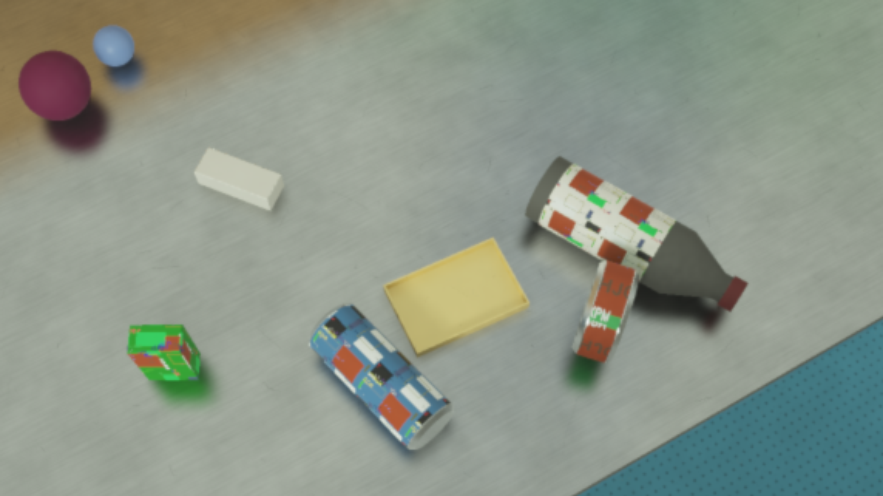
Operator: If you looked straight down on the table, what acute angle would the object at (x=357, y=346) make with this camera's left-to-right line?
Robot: 46 degrees
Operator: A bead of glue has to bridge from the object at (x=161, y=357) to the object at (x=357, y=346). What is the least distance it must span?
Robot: 0.100 meters
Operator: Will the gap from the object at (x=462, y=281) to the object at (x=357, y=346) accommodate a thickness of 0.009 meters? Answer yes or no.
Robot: yes
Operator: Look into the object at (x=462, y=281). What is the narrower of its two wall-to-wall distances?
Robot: 0.069 meters
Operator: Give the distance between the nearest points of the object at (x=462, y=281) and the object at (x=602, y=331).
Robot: 0.048 meters
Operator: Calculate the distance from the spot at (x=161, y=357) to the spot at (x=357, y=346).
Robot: 0.163 meters
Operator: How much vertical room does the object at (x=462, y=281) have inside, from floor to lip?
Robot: 0.010 meters
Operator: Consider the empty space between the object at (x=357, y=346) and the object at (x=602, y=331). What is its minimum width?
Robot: 0.115 meters
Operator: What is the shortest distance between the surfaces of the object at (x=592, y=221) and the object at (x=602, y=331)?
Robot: 0.006 meters
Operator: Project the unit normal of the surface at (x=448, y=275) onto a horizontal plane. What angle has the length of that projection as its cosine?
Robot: 90 degrees
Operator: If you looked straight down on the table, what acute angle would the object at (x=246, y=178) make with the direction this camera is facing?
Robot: 69 degrees
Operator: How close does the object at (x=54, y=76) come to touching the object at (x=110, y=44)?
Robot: 0.021 meters
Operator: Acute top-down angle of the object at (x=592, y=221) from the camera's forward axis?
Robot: 58 degrees
